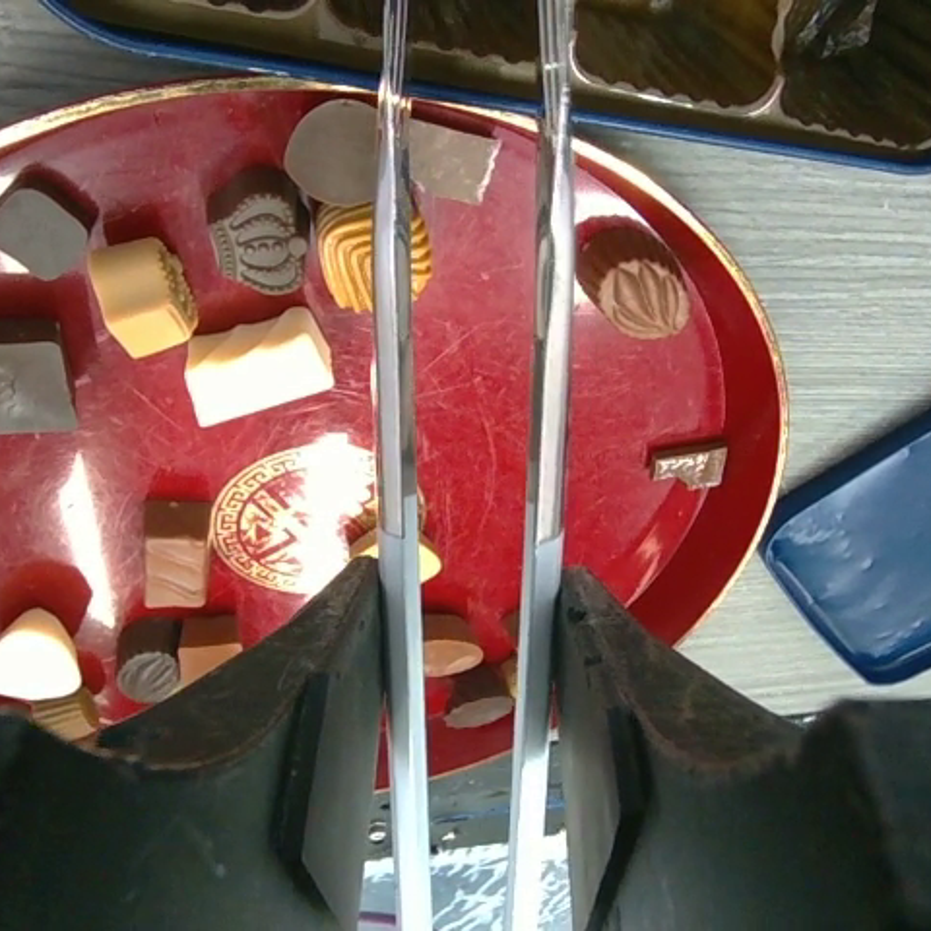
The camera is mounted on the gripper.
The physical width of the chocolate located at 253,208 comes out to 0.9 inches.
The range from the camera to the red plate is 9.9 inches.
